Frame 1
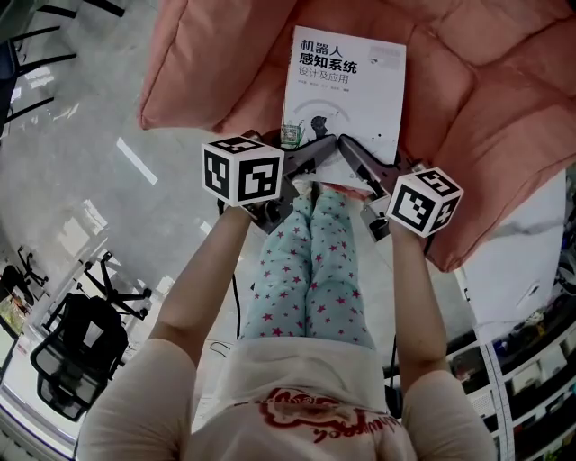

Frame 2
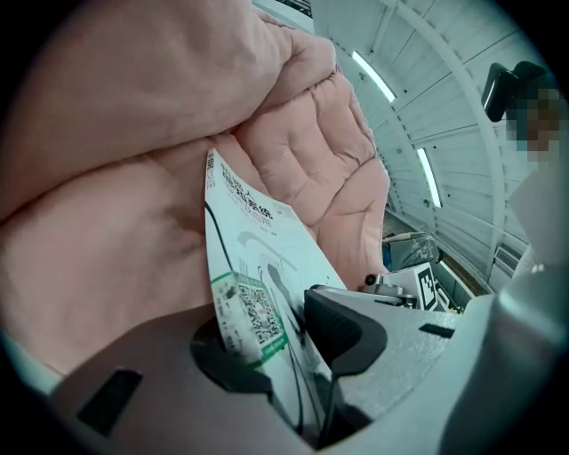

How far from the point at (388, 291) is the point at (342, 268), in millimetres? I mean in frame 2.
Estimated: 163 mm.
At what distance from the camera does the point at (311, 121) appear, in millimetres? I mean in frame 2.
Roughly 349 mm from the viewpoint.
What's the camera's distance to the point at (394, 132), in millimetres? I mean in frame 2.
It's about 2388 mm away.
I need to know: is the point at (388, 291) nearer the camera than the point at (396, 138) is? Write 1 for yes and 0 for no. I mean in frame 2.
1
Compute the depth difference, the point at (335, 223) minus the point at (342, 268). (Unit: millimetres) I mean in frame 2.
104 mm more distance.
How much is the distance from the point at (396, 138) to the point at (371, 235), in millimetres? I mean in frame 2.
~3981 mm
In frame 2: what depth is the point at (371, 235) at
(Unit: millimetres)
343 mm.
